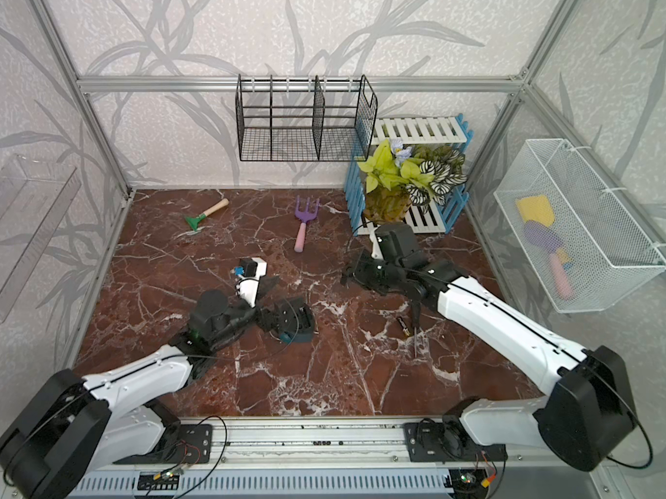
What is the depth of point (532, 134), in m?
0.966
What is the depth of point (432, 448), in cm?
74.1
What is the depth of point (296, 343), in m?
0.887
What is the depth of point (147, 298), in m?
0.972
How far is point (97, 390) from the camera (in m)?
0.461
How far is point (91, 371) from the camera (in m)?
0.855
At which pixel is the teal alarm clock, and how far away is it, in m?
(293, 327), 0.874 m
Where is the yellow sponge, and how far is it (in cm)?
(530, 206), 87.2 cm
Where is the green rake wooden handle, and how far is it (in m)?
(195, 221), 1.143 m
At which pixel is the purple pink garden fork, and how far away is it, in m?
(303, 216), 1.155 m
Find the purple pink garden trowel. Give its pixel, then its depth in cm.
(538, 232), 89.4 cm
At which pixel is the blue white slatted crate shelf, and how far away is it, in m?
(425, 130), 0.990 m
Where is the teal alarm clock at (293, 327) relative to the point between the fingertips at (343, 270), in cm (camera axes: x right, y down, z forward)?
-11.4, 14.5, 4.0
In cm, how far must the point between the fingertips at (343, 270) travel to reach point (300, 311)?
16.0
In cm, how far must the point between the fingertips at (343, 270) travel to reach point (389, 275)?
16.8
